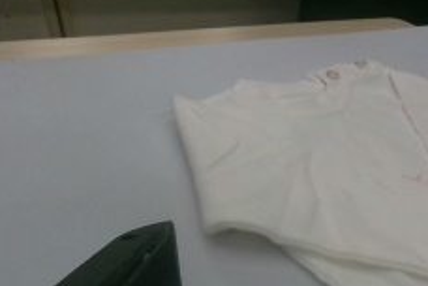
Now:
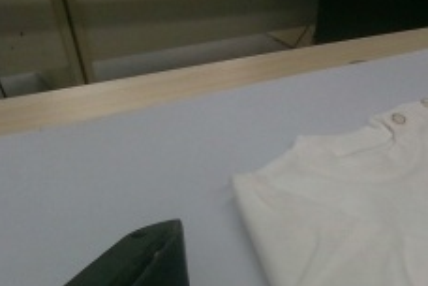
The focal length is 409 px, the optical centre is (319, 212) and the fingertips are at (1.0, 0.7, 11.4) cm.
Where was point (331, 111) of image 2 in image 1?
[275, 66]
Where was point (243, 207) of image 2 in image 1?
[178, 119]
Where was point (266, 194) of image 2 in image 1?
[200, 111]
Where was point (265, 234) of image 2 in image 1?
[192, 135]
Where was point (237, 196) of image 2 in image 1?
[175, 111]
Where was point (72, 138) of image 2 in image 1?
[41, 67]
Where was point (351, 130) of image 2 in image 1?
[289, 81]
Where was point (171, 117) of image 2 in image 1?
[134, 60]
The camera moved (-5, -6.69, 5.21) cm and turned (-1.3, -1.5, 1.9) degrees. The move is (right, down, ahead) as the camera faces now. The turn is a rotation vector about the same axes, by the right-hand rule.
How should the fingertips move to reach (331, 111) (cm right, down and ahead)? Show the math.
Match in image 1: (275, 66)
Lens distortion: small
Corrected for the turn = (275, 66) rotated by (1.3, 1.5, -1.9) degrees = (280, 57)
Shift in y = 57 - 111 = -54 px
Pixels from centre = 57 - 212 = -155 px
Depth = (focal length × move down - pixels from centre × move ahead) / shift = (409 × (-6.69) - (-155) × 5.21) / (-54) = (-2736.21 - (-807.55)) / (-54) = -1928.66 / (-54) = 35.7 cm
Right of the camera = (x - centre x) × depth / focal length = (331 - 319) × 35.7 / 409 = 1.0 cm
Down from the camera = (y - centre y) × depth / focal length = (111 - 212) × 35.7 / 409 = -8.8 cm
From the fingertips = (right, down, depth) - fingertips = (1.0, -8.8, 35.7) - (1.0, 0.7, 11.4) = (0.0, -9.5, 24.3) cm
Between the fingers? no
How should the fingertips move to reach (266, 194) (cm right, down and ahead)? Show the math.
Match in image 1: (200, 111)
Lens distortion: small
Corrected for the turn = (200, 111) rotated by (1.3, 1.5, -1.9) degrees = (207, 106)
Shift in y = 106 - 194 = -88 px
Pixels from centre = 106 - 212 = -106 px
Depth = (focal length × move down - pixels from centre × move ahead) / shift = (409 × (-6.69) - (-106) × 5.21) / (-88) = (-2736.21 - (-552.26)) / (-88) = -2183.95 / (-88) = 24.8 cm
Right of the camera = (x - centre x) × depth / focal length = (266 - 319) × 24.8 / 409 = -3.2 cm
Down from the camera = (y - centre y) × depth / focal length = (194 - 212) × 24.8 / 409 = -1.1 cm
From the fingertips = (right, down, depth) - fingertips = (-3.2, -1.1, 24.8) - (1.0, 0.7, 11.4) = (-4.2, -1.8, 13.4) cm
Between the fingers? no
